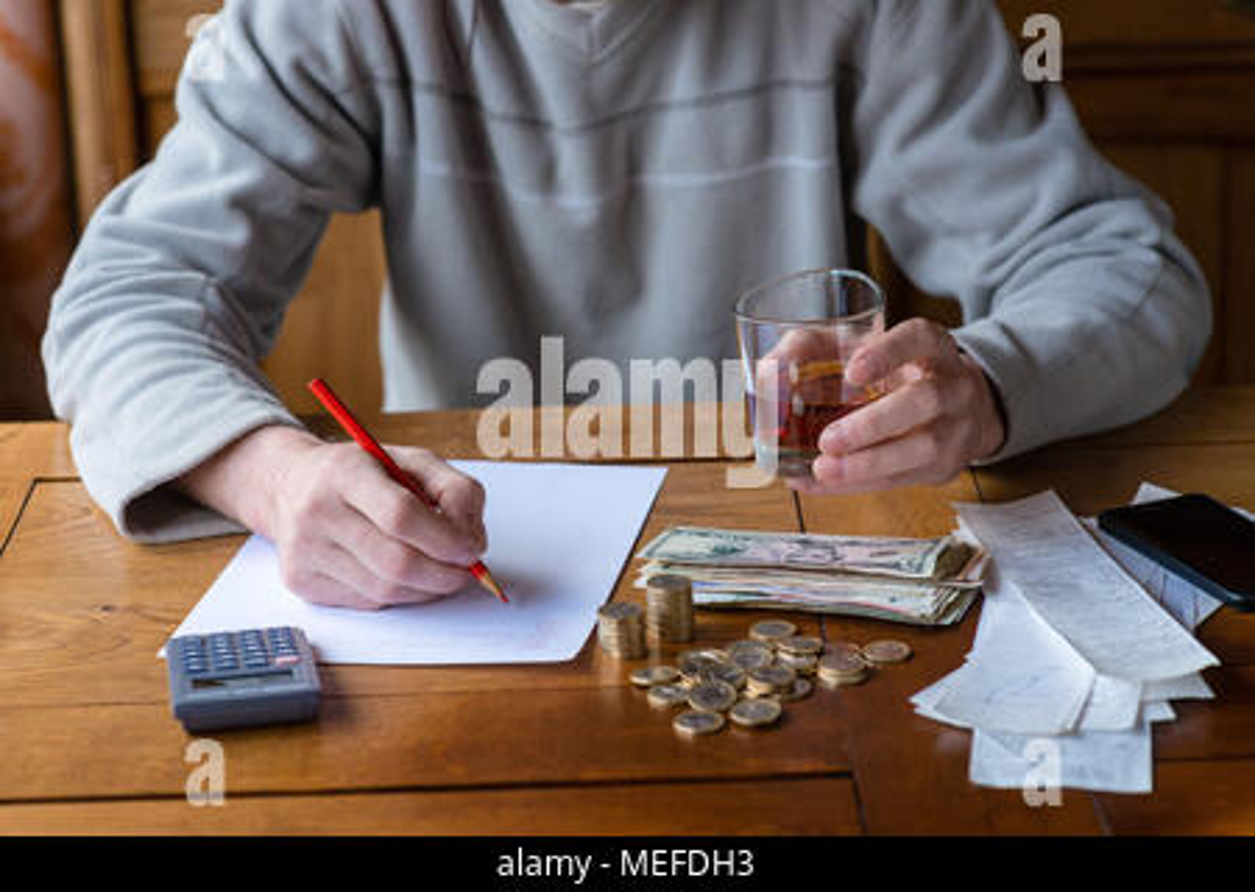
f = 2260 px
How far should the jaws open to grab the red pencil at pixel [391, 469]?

About 0.6 centimetres

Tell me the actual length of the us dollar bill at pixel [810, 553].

About 15.0 centimetres

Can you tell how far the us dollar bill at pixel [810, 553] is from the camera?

About 107.1 centimetres

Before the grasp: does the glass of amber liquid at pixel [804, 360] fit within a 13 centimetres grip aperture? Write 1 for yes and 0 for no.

1

